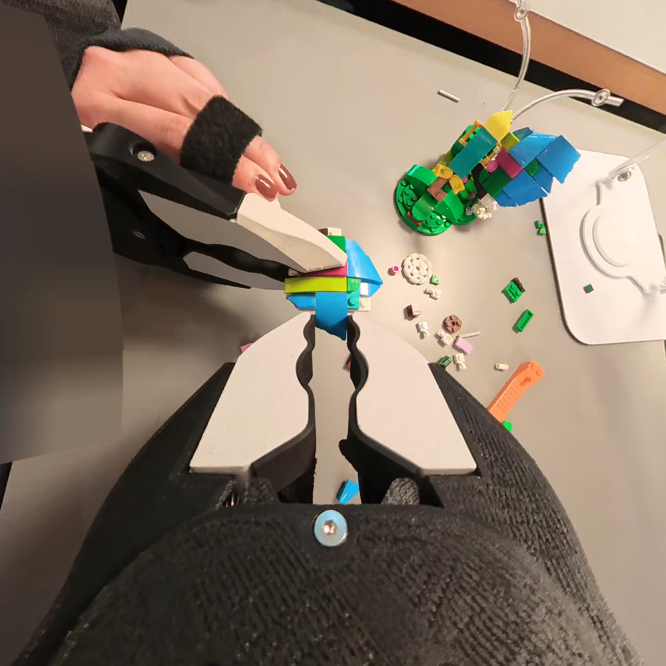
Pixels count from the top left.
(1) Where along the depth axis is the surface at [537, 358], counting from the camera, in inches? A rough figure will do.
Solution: 11 inches.
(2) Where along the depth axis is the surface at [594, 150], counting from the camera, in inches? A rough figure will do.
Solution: 13 inches.
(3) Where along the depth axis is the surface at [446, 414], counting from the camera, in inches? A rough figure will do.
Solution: 3 inches.
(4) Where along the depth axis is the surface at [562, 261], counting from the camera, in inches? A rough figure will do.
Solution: 12 inches.
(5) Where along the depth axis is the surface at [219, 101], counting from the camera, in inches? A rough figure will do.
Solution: 5 inches.
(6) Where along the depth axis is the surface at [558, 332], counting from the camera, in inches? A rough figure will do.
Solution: 11 inches.
